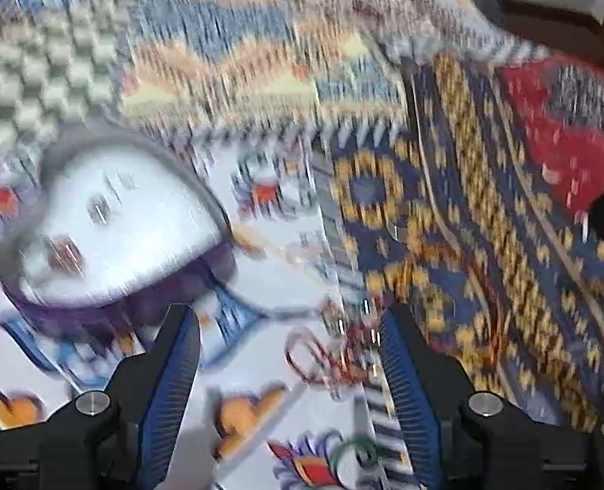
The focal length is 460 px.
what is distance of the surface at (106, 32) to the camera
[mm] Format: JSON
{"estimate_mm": 252}
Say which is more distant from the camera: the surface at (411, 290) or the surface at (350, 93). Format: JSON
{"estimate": "surface at (350, 93)"}
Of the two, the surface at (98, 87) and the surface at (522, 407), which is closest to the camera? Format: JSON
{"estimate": "surface at (522, 407)"}
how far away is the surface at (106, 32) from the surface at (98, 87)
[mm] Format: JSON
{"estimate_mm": 41}
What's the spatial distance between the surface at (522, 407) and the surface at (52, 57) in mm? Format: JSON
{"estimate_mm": 324}
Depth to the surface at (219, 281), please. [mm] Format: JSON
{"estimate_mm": 206}
